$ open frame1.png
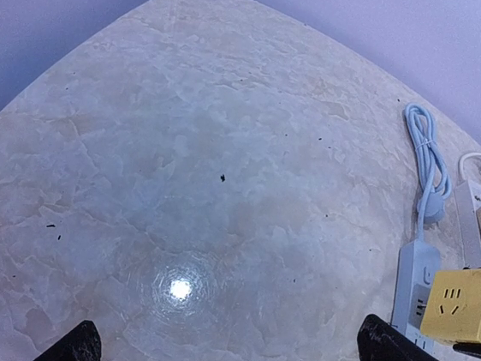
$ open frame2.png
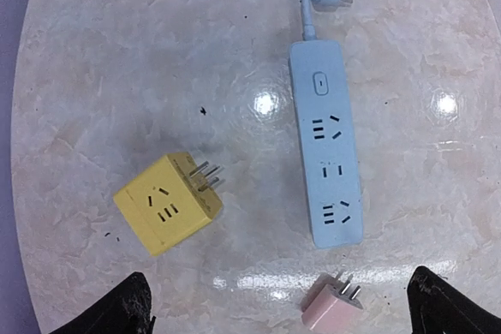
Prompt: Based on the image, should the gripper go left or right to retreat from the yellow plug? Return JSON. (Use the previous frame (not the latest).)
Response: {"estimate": "left"}

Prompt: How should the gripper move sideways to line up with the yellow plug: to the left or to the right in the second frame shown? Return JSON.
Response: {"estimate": "left"}

